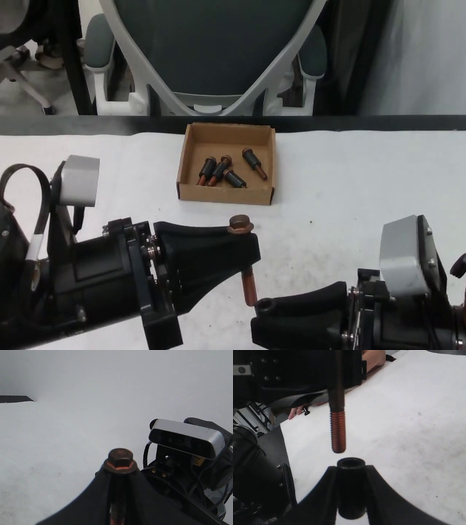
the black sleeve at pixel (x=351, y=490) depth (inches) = 4
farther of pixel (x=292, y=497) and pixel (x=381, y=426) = pixel (x=381, y=426)
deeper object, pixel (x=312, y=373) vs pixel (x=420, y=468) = pixel (x=420, y=468)
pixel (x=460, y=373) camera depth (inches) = 19
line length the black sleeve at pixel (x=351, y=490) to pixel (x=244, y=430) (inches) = 14
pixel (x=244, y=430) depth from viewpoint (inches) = 15
